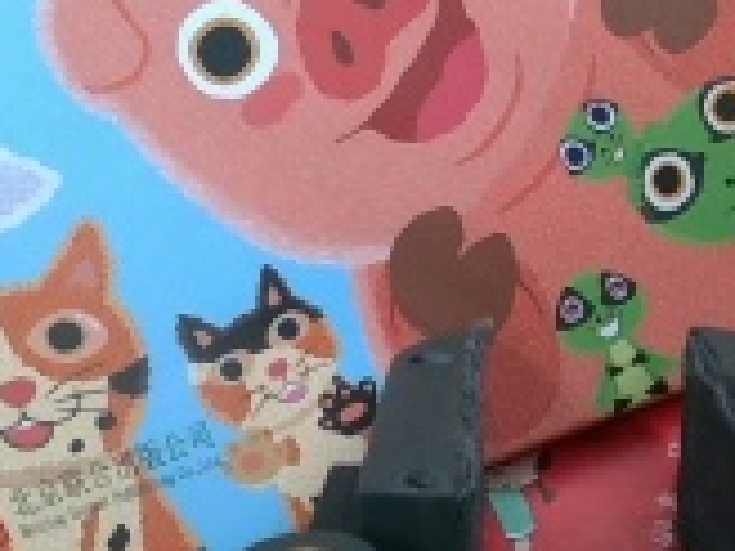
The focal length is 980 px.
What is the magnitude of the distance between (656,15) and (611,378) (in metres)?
0.04

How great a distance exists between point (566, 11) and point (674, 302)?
1.37 inches

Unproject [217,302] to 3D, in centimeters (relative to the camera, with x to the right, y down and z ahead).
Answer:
(-1.3, 0.3, 9.3)

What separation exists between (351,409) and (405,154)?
0.095 ft

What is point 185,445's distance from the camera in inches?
3.79

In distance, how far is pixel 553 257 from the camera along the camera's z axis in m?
0.11

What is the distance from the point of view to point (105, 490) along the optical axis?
0.11m

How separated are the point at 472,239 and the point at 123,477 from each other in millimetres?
45

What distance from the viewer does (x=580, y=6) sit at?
0.10 meters

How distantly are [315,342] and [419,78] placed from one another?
27mm

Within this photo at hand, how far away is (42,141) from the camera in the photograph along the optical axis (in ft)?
0.29

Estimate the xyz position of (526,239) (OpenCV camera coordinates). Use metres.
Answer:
(0.018, -0.004, 0.108)

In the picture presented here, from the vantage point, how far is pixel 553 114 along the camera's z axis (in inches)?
4.21

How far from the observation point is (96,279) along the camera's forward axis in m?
0.09

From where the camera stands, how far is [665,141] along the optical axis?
0.11 m

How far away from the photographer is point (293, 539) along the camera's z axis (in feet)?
0.23

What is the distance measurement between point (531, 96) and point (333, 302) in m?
0.03

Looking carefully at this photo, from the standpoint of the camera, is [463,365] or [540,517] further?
[540,517]

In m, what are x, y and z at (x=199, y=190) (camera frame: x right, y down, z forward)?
(-0.015, -0.007, 0.092)
